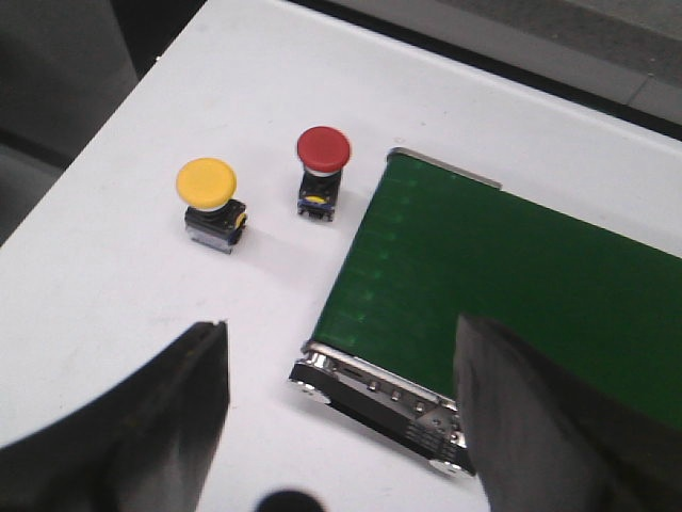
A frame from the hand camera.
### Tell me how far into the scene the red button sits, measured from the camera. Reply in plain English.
It's roughly 36.4 cm from the lens.

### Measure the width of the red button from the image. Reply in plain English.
Close to 3.6 cm.

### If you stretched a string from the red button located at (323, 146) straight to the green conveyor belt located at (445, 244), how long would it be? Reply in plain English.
About 10.8 cm apart.

